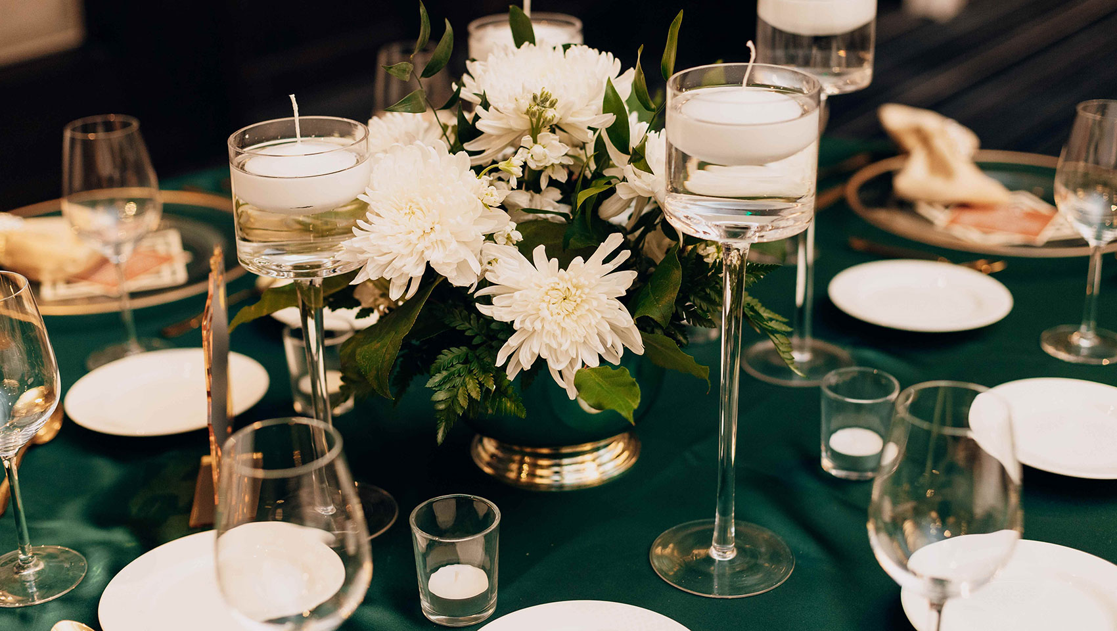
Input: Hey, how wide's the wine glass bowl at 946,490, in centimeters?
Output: 7.1 cm.
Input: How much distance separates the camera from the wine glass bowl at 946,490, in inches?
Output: 29.8 in.
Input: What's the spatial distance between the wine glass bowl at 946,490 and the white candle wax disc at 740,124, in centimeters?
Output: 21.8 cm.
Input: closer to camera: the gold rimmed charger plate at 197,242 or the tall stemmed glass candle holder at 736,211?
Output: The tall stemmed glass candle holder.
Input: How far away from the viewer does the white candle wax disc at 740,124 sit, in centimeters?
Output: 82.4 cm.
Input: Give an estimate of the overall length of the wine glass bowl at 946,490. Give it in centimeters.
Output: 11.9 cm.
